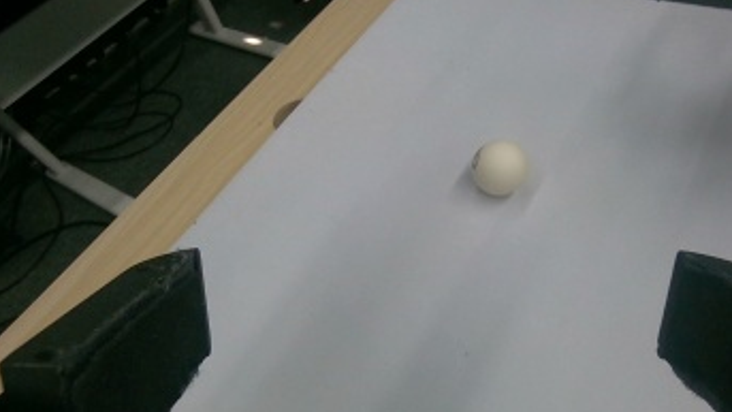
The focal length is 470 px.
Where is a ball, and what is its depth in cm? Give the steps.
Position in the image: (498, 167)
Opposite edges: (470, 169), (530, 169)
Span in the image = 530 − 470 = 60 px
Real span ≈ 4.2 cm
Depth = focal length × real span ÷ span in the image = 470 × 4.2 ÷ 60 = 32.9 cm
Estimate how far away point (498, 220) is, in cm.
33.9
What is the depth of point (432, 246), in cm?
33.6
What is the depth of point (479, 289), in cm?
31.3
